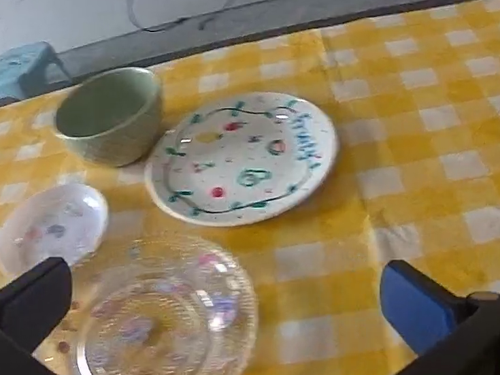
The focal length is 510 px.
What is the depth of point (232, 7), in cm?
147.7
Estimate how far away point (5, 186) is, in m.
0.431
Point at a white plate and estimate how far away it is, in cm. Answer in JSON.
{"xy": [244, 158], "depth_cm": 37.3}
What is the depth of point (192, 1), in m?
1.454
